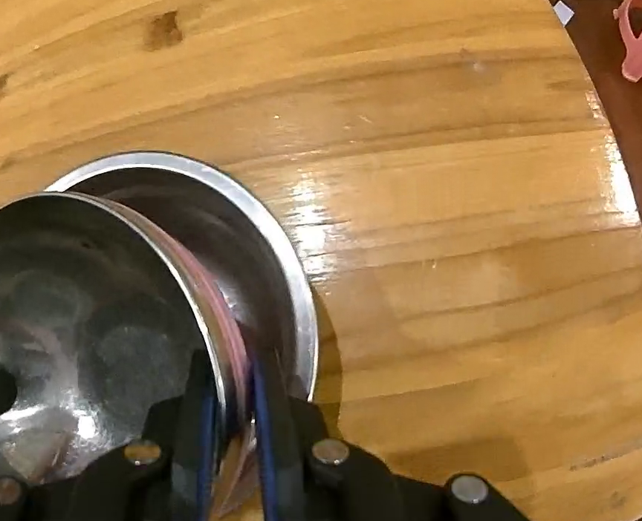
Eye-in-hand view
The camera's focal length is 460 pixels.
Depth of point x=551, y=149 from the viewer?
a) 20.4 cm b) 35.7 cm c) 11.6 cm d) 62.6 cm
a)
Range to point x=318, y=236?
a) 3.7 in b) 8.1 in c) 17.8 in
b)
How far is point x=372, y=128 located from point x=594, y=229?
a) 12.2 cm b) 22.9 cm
a)
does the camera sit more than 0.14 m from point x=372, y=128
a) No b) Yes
b)
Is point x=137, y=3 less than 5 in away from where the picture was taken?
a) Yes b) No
b)
